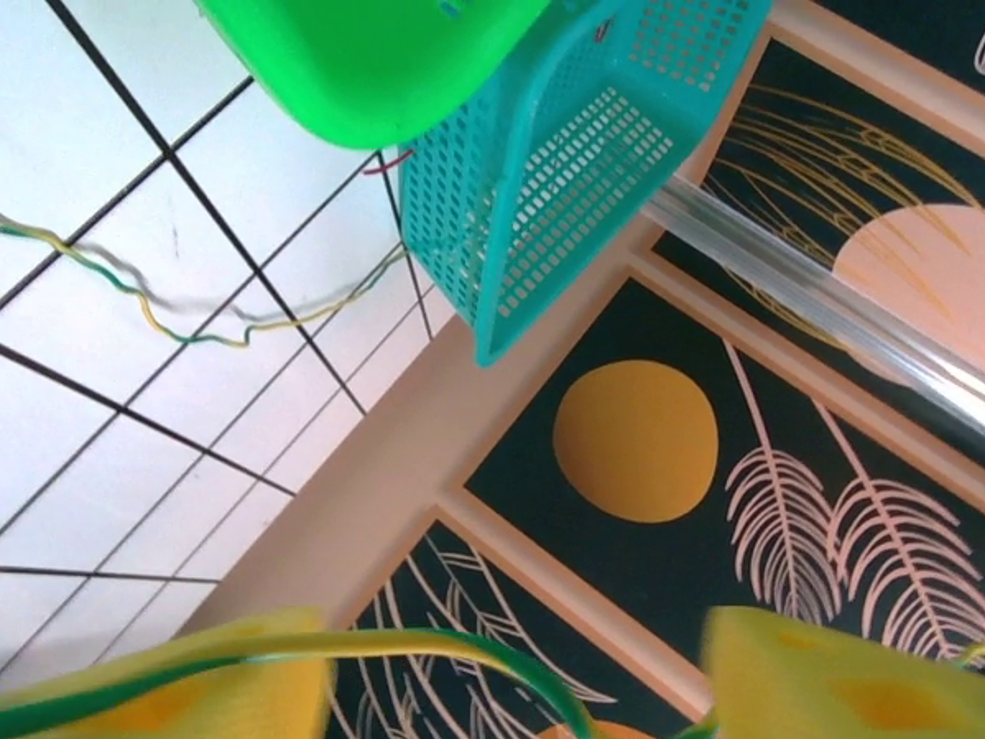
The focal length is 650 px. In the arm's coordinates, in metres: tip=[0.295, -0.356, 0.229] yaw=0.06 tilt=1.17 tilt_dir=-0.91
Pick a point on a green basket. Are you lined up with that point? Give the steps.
Green basket: at (369, 73)
Spot straight below the gripper: left of the image
Gap right in the image ~ 0.096 m
Gap up in the image ~ -0.068 m
Image right, in the arm's axes = (cos(yaw), sin(yaw)) = (cos(0.06), sin(0.06)) = (0.998, 0.060)
Image up, in the arm's axes = (-sin(yaw), cos(yaw)) = (-0.060, 0.998)
Move = gap right * image right + gap up * image up = 0.096 * (0.998, 0.060) + (-0.068) * (-0.060, 0.998) = (0.100, -0.062) m
Goal = tip + move = (0.295, -0.356) + (0.100, -0.062) = (0.395, -0.418) m
Distance to move = sqrt(0.100**2 + (-0.062)**2) = 0.118 m
Lined up (within 0.02 m)? 0.118 >= 0.02, so no
